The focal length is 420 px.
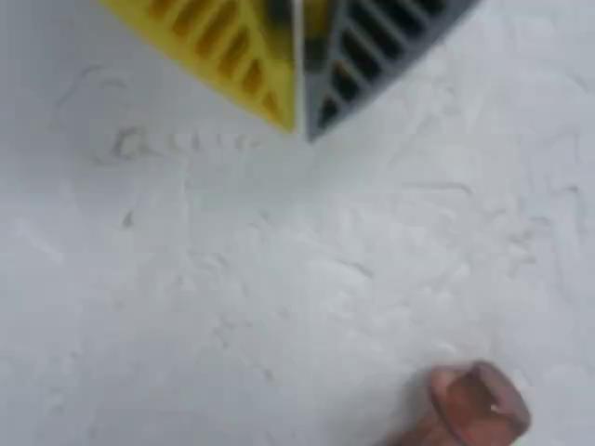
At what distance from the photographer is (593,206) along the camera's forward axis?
0.504 feet

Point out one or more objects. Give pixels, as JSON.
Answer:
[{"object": "copper-coloured bolt", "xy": [479, 408]}, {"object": "white mat", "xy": [231, 278]}]

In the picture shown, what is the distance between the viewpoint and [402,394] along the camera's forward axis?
147 mm

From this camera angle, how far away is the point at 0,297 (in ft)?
0.485
